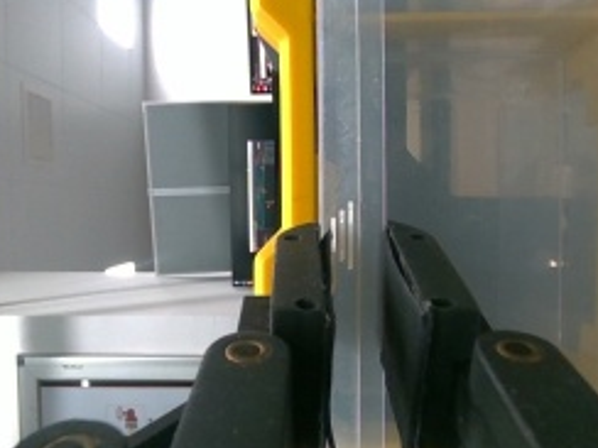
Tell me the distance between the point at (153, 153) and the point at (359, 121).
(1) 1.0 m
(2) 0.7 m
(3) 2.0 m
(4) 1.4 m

3

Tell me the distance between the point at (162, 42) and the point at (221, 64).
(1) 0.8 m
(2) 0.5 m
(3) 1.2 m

2

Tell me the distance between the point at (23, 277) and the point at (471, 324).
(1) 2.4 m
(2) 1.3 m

1

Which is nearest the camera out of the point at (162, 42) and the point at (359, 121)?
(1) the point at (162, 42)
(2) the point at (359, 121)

2

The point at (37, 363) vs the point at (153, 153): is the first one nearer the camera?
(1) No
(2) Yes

2

